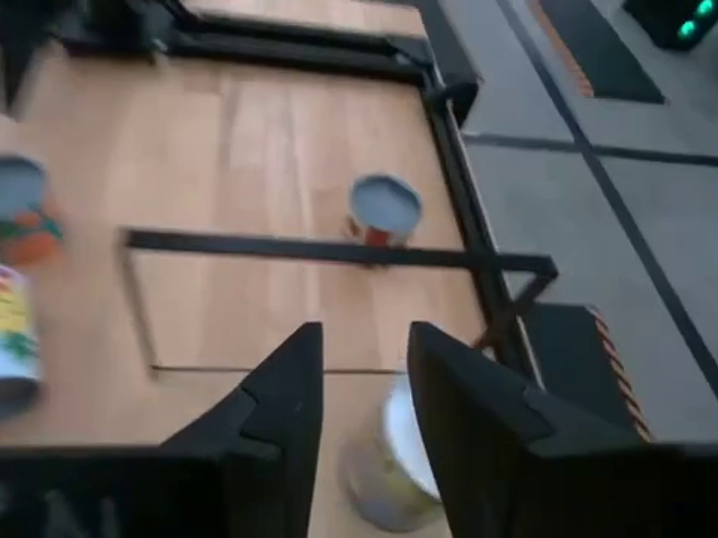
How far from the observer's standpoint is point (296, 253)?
21.0cm

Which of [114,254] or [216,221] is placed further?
[216,221]

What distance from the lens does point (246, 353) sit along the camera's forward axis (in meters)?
0.366

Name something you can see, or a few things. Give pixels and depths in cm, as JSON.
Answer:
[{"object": "cream-topped can", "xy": [389, 447], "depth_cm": 21.4}]

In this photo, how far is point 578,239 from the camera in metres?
1.720

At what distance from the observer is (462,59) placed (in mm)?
640

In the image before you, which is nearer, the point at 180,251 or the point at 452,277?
the point at 180,251

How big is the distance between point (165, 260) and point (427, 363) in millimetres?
349

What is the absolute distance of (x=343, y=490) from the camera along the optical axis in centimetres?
28.5

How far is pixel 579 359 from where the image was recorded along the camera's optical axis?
1419 mm

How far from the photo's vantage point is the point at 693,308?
1.660m

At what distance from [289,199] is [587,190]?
67.64 inches

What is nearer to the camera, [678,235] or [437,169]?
[437,169]

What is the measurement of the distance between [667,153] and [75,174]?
2.401 m

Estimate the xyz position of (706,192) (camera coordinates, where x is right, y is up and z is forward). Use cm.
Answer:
(141.8, 31.5, 206.3)

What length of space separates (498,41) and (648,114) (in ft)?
2.557

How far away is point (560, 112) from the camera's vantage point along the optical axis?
2.166m

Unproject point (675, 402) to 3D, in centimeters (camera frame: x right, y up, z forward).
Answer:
(89.4, -38.0, 142.7)
